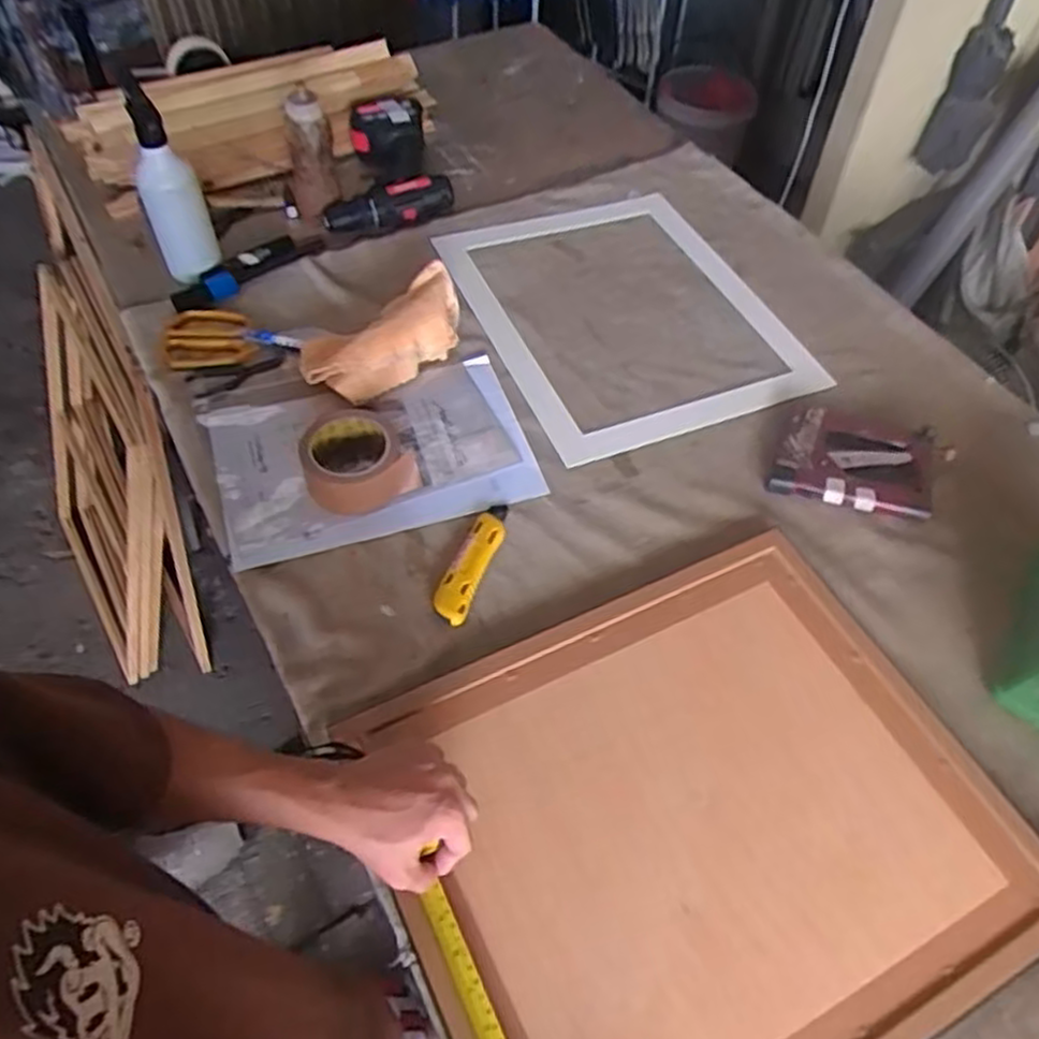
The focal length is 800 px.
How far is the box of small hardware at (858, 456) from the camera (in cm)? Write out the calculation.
Edges: (774, 449), (932, 486)
Actual size across the line of sight ≈ 18.1 cm
Size in pixels = √((932 - 774)² + (486 - 449)²) = 162 px
Distance from the camera = focal length × actual size / size in pixels = 800 × 18.1 / 162 = 89.4 cm
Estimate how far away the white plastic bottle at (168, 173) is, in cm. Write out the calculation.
Edges: (125, 70), (200, 277)
Actual size across the line of sight ≈ 26.4 cm
Size in pixels = √((200 - 125)² + (277 - 70)²) = 220 px
Distance from the camera = focal length × actual size / size in pixels = 800 × 26.4 / 220 = 96.0 cm
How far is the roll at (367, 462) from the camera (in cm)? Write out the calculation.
Edges: (300, 462), (416, 462)
Actual size across the line of sight ≈ 12.2 cm
Size in pixels = 416 - 300 = 116 px
Distance from the camera = focal length × actual size / size in pixels = 800 × 12.2 / 116 = 84.1 cm
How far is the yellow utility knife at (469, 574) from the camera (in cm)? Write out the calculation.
Edges: (502, 505), (447, 623)
Actual size across the line of sight ≈ 13.0 cm
Size in pixels = √((502 - 447)² + (623 - 505)²) = 130 px
Distance from the camera = focal length × actual size / size in pixels = 800 × 13.0 / 130 = 80.0 cm
